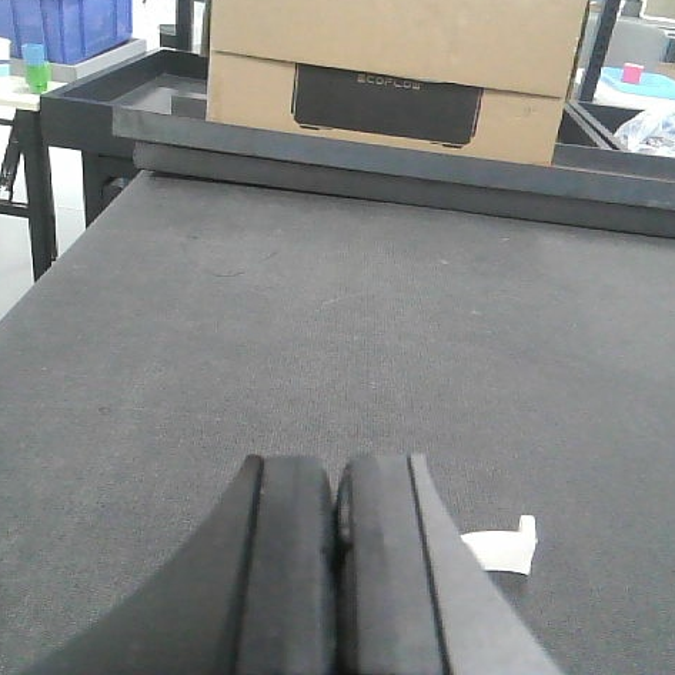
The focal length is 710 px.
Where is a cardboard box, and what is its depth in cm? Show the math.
Location: (454, 72)
Opposite edges: (210, 77), (570, 77)
Size in pixels = 570 - 210 = 360 px
Real size ≈ 45.9 cm
Distance from the camera = focal length × real size / size in pixels = 710 × 45.9 / 360 = 90.5 cm
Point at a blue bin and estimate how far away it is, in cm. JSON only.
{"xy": [79, 24], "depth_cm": 153.4}
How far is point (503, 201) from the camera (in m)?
0.955
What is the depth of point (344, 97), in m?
0.929
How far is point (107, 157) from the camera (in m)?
1.449
